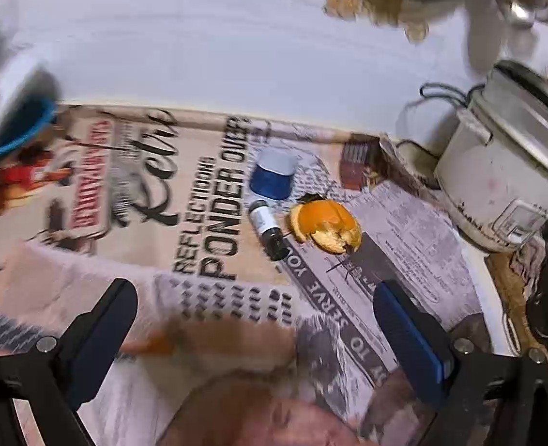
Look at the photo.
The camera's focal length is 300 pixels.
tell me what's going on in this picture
a gripper with two black fingers is over a surface covered in newspaper-style print, with a few small objects on it and a whitish appliance-like thing off to the right.

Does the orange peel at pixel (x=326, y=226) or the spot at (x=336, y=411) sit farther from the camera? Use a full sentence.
Of the orange peel at pixel (x=326, y=226) and the spot at (x=336, y=411), the more distant from the viewpoint is the orange peel at pixel (x=326, y=226).

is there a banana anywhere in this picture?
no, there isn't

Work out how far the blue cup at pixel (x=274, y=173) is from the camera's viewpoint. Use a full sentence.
Looking through the camera, the blue cup at pixel (x=274, y=173) is about 386 millimeters away.

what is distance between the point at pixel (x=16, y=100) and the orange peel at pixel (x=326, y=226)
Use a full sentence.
Measured point to point, the point at pixel (x=16, y=100) and the orange peel at pixel (x=326, y=226) are 475 millimeters apart.

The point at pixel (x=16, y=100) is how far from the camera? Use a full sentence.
From where the picture was taken, the point at pixel (x=16, y=100) is about 281 millimeters away.

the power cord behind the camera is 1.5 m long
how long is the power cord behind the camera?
1.5 m

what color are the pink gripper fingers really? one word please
black

